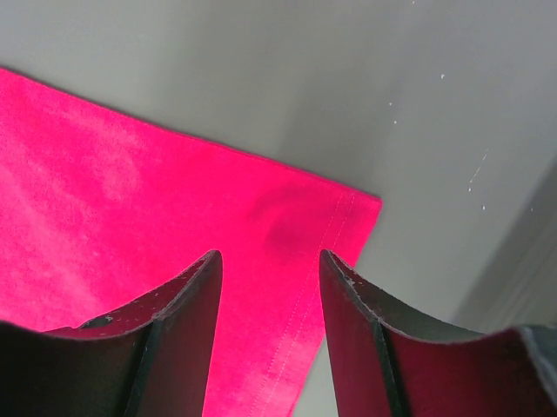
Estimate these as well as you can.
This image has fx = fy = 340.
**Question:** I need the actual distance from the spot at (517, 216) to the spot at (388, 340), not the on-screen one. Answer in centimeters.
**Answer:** around 15.0 cm

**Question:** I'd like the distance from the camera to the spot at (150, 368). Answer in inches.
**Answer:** around 2.5 in

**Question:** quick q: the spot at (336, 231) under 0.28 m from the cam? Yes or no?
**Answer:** yes

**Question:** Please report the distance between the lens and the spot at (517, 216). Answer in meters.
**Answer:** around 0.171 m

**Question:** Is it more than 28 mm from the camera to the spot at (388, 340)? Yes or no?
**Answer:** yes

